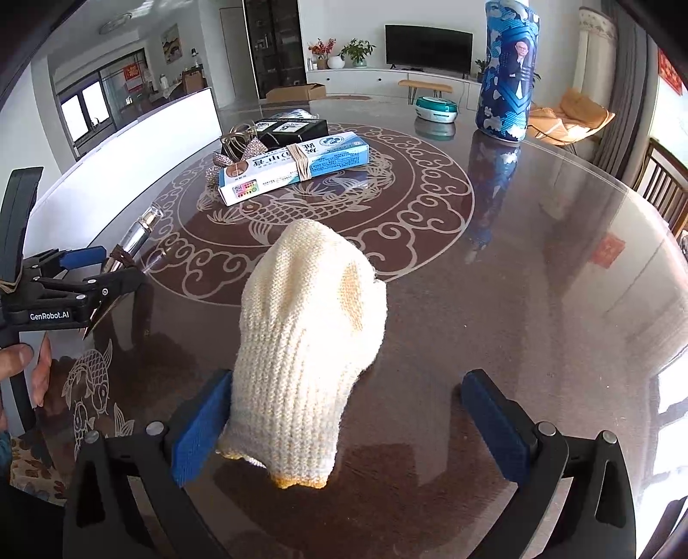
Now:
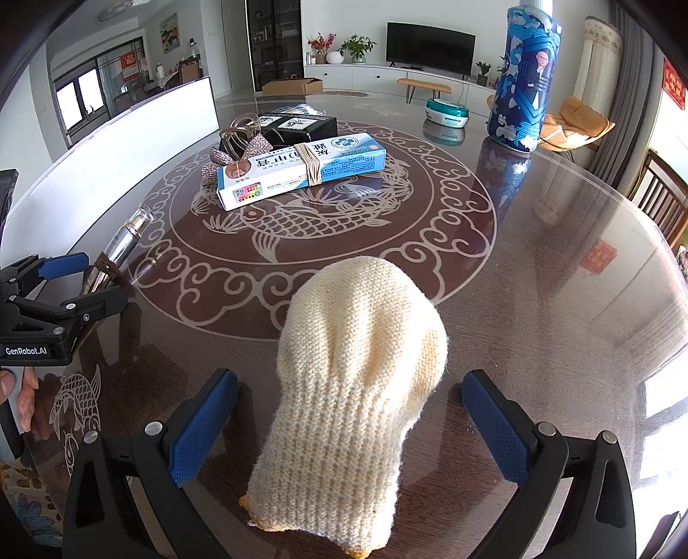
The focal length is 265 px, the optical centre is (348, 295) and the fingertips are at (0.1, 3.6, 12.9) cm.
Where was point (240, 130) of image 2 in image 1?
[238, 135]
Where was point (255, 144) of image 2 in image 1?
[252, 147]
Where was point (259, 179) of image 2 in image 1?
[255, 176]
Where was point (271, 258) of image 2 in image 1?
[264, 241]
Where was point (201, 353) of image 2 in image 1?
[201, 322]
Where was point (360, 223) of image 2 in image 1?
[343, 209]
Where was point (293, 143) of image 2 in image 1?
[286, 144]
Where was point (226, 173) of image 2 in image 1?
[226, 173]
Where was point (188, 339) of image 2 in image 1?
[191, 313]
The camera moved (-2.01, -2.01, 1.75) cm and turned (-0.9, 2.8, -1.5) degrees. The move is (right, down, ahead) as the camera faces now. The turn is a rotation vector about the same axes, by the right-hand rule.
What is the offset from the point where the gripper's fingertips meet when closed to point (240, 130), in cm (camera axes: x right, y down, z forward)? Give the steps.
Same point in image 1: (238, 135)
Lens distortion: too large to triangulate
Depth ~ 19.0 cm
Right of the camera ~ -9.8 cm
Down from the camera ~ -14.9 cm
Offset = (right, down, depth) - fingertips = (-9.8, -14.9, 19.0) - (0.1, 3.6, 12.9) = (-9.9, -18.5, 6.1) cm
Would the fingertips close on that exact spot? no
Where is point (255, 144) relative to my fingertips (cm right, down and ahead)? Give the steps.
Same point in image 1: (252, 147)
Lens distortion: too large to triangulate
Depth ~ 20.0 cm
Right of the camera ~ -8.4 cm
Down from the camera ~ -13.6 cm
Offset = (right, down, depth) - fingertips = (-8.4, -13.6, 20.0) - (0.1, 3.6, 12.9) = (-8.5, -17.2, 7.1) cm
Would the fingertips close on that exact spot? no
